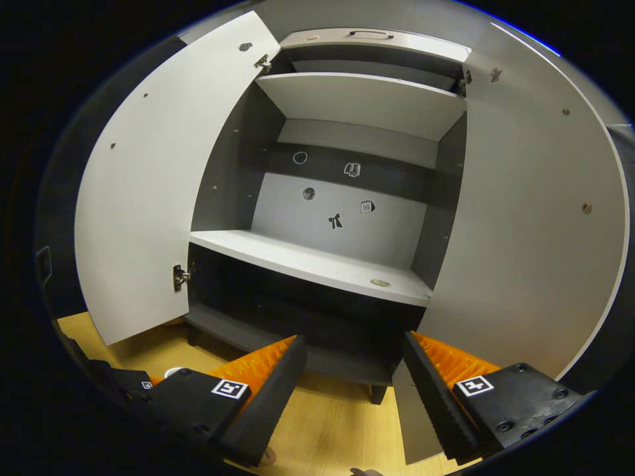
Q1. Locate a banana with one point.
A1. No banana in view, so I can't say.

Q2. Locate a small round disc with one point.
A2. [380, 283]

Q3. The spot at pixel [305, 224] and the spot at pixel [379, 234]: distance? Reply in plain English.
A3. The spot at pixel [305, 224] and the spot at pixel [379, 234] are 19.8 centimetres apart.

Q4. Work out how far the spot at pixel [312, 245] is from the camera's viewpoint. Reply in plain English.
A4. The z-distance from the camera to the spot at pixel [312, 245] is 56.2 centimetres.

